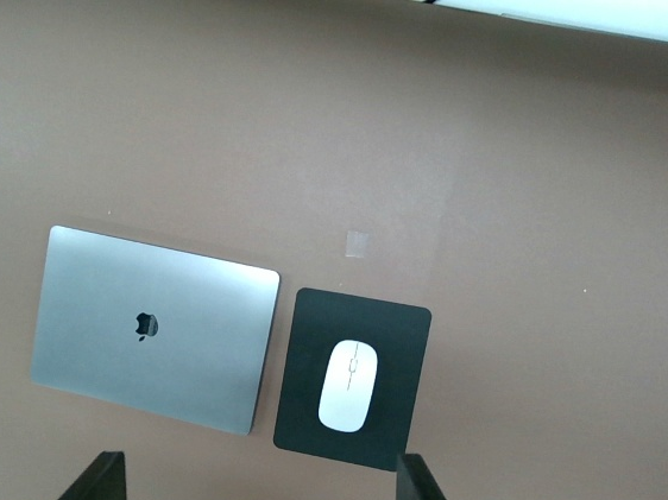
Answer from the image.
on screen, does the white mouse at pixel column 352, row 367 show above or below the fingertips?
above
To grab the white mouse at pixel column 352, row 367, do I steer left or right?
right
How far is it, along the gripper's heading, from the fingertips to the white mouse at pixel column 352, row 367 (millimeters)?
390
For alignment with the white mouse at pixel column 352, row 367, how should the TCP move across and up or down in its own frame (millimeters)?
right 83, down 66
